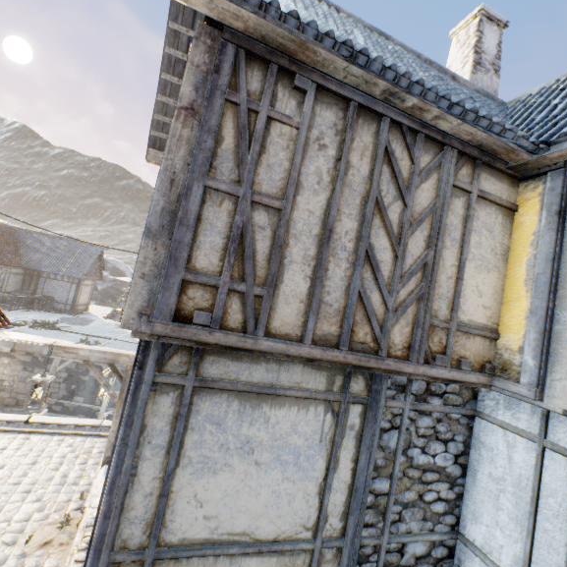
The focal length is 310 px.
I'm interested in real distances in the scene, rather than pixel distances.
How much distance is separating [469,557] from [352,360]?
3830 millimetres

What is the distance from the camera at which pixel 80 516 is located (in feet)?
19.1

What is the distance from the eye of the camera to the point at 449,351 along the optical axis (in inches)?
157

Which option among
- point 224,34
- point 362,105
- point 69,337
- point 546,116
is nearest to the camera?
point 224,34

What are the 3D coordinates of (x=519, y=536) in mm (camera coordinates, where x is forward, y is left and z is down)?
(4179, -3011, 3220)

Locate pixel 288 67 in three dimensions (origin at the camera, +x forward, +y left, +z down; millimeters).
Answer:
(3165, -49, -2238)

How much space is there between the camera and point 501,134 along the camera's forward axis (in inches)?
141

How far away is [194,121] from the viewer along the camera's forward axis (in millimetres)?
2942

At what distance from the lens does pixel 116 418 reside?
583cm

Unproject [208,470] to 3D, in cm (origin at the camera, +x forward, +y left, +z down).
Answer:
(361, 84, 209)

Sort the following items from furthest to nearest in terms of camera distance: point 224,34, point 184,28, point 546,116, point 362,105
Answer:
point 184,28
point 546,116
point 362,105
point 224,34

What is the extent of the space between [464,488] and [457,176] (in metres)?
4.63

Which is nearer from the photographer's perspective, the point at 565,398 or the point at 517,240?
the point at 565,398

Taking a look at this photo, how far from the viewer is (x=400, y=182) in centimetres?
369

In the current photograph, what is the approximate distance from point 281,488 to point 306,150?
13.0 feet

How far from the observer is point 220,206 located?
3008 mm

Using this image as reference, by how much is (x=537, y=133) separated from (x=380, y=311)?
3357 millimetres

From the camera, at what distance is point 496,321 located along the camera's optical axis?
4.31 metres

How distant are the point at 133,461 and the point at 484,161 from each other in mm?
5528

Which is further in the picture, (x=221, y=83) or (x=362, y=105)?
(x=362, y=105)

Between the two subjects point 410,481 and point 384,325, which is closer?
point 384,325

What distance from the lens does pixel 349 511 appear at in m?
4.22

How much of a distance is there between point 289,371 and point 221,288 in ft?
5.07
